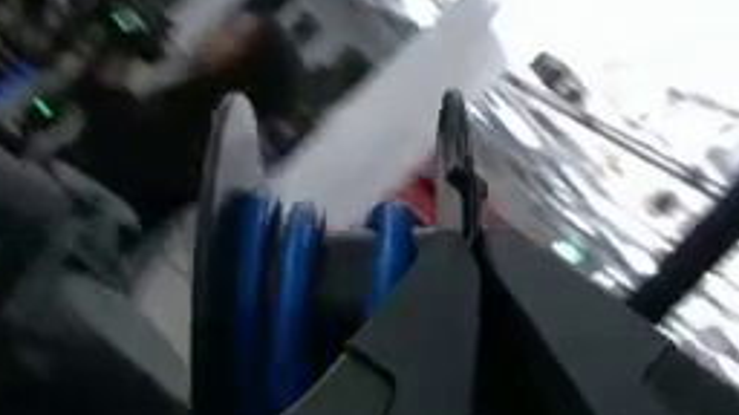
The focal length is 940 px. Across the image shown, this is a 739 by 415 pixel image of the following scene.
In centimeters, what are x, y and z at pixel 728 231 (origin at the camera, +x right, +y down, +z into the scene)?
(28.7, 1.8, 74.8)

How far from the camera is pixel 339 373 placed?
0.071 meters

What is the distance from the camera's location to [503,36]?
223.95 inches

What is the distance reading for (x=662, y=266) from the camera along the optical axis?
2.481 feet

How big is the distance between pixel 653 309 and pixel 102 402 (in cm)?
56.8

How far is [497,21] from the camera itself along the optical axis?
5668 mm

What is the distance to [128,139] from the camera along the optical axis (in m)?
2.425

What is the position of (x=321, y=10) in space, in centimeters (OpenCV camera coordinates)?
(-29.3, -123.1, 571.9)

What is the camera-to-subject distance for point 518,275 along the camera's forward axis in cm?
8.9

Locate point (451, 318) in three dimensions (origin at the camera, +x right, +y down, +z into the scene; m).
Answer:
(0.007, 0.009, 0.080)

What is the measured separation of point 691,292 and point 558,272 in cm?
70.6

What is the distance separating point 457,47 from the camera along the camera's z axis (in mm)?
5685

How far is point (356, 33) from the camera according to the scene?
579.8 cm

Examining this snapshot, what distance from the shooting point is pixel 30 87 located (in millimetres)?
2829
